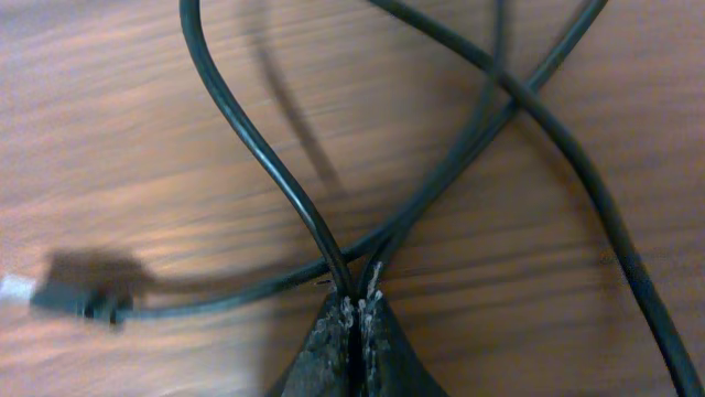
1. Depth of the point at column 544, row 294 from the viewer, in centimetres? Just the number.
9.9
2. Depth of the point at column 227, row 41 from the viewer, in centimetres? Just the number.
12.2
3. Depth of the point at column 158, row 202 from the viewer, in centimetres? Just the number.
11.4
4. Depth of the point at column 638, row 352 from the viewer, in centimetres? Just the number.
9.4
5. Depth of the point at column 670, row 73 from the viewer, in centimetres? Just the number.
10.7
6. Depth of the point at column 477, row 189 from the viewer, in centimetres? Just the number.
10.6
